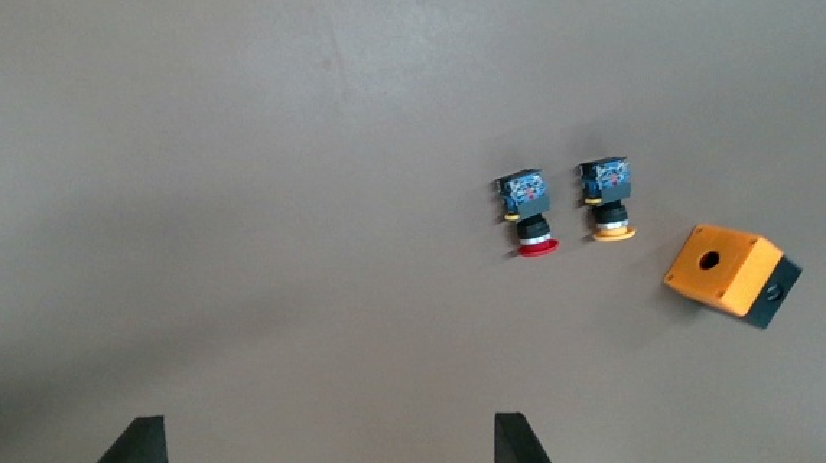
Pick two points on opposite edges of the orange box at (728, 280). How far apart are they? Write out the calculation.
Real size: about 7.8 cm
Edge pixels: (715, 307), (752, 234)
Size in pixels = sqrt((752 - 715)^2 + (307 - 234)^2) = 82 px
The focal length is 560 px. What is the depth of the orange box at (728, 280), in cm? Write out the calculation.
Distance = focal length * real size / size in pixels = 560 * 7.8 / 82 = 53.3 cm
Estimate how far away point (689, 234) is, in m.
0.583
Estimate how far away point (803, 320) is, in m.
0.638
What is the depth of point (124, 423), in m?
0.482
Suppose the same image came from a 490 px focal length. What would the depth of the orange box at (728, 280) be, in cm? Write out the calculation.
Distance = focal length * real size / size in pixels = 490 * 7.8 / 82 = 46.6 cm
